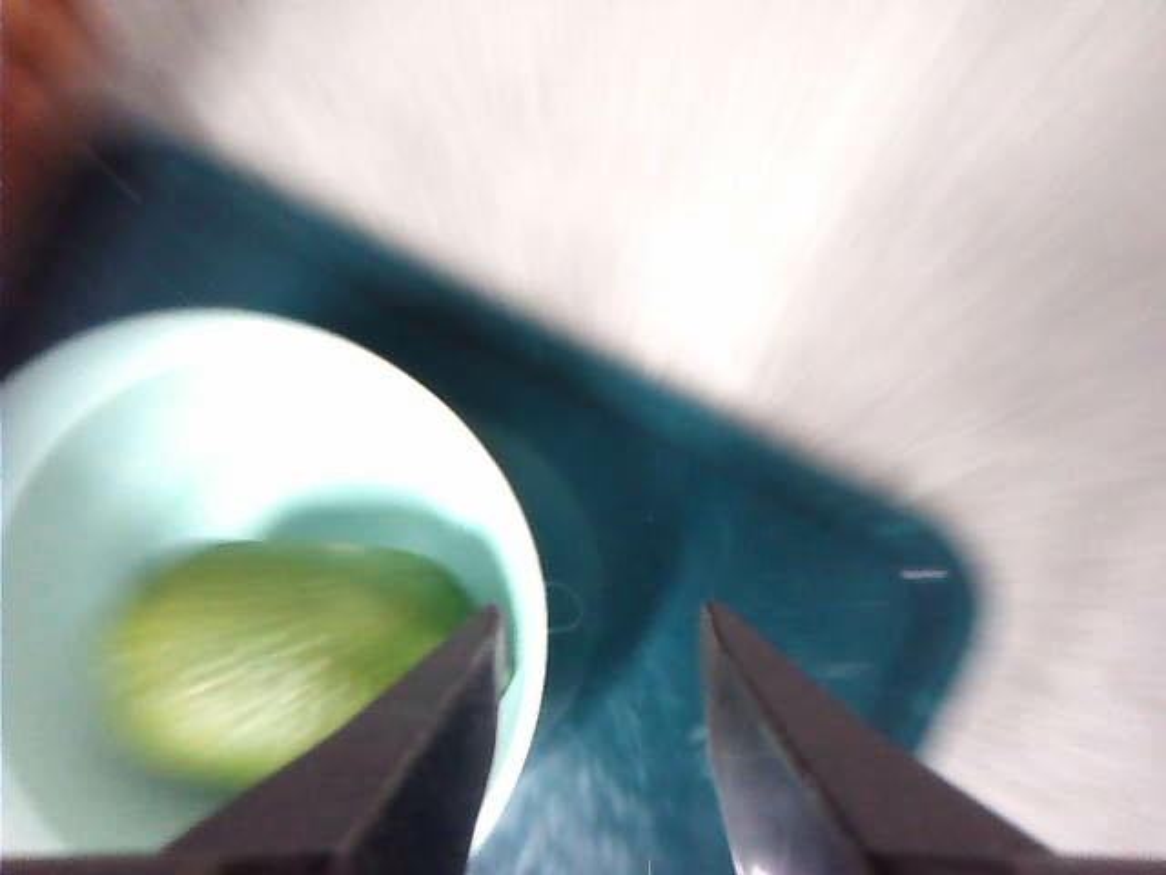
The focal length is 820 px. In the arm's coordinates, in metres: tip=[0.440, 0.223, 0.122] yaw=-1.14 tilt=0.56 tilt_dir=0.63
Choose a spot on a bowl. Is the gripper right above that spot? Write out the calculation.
Bowl: pixel (110, 456)
Spot straight below the gripper: (639, 613)
Offset right in the picture ≈ -0.117 m
Offset up in the picture ≈ 0.034 m
Picture right, in the arm's axes = (cos(yaw), sin(yaw)) = (cos(-1.14), sin(-1.14)) = (0.418, -0.909)
Picture up, in the arm's axes = (-sin(yaw), cos(yaw)) = (0.909, 0.418)
Move = offset right * picture right + offset up * picture up = -0.117 * (0.418, -0.909) + 0.034 * (0.909, 0.418) = (-0.018, 0.121) m
New position = tip + move = (0.440, 0.223) + (-0.018, 0.121) = (0.422, 0.344) m
Length of the move = sqrt((-0.018)^2 + 0.121^2) = 0.122 m
Lined up (within 0.02 m)? 0.122 >= 0.02, so no
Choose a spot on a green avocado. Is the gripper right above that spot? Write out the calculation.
Green avocado: pixel (255, 657)
Spot straight below the gripper: (639, 613)
Offset right in the picture ≈ -0.072 m
Offset up in the picture ≈ -0.008 m
Picture right, in the arm's axes = (cos(yaw), sin(yaw)) = (cos(-1.14), sin(-1.14)) = (0.418, -0.909)
Picture up, in the arm's axes = (-sin(yaw), cos(yaw)) = (0.909, 0.418)
Move = offset right * picture right + offset up * picture up = -0.072 * (0.418, -0.909) + (-0.008) * (0.909, 0.418) = (-0.037, 0.062) m
New position = tip + move = (0.440, 0.223) + (-0.037, 0.062) = (0.403, 0.285) m
Length of the move = sqrt((-0.037)^2 + 0.062^2) = 0.072 m
Lined up (within 0.02 m)? 0.072 >= 0.02, so no
